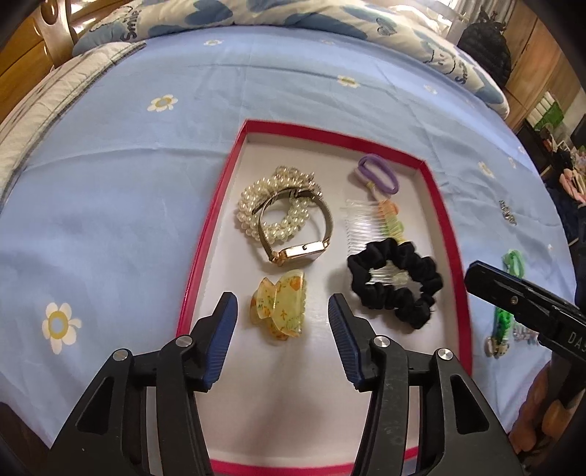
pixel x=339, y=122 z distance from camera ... 262 millimetres.
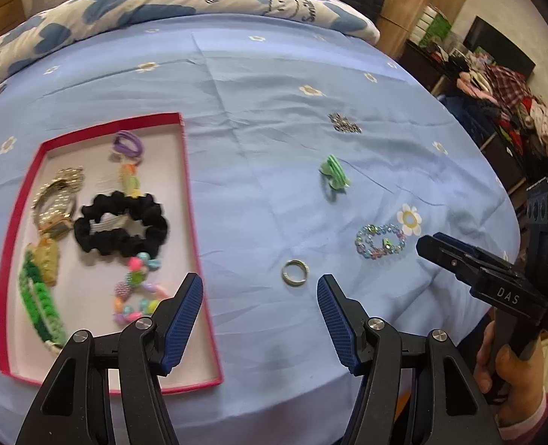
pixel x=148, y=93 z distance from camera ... 290 millimetres.
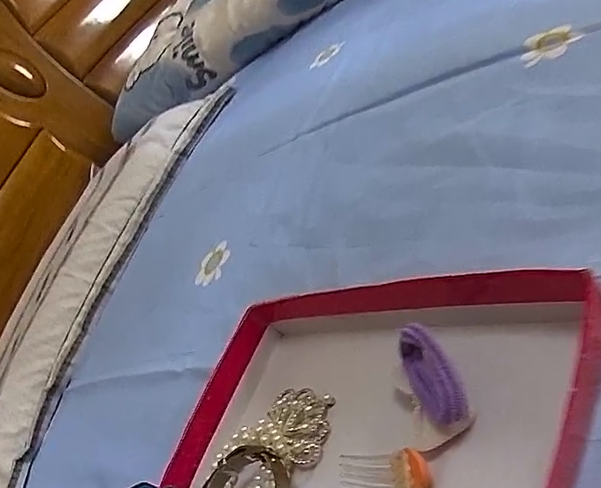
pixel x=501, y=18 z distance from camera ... 404 millimetres.
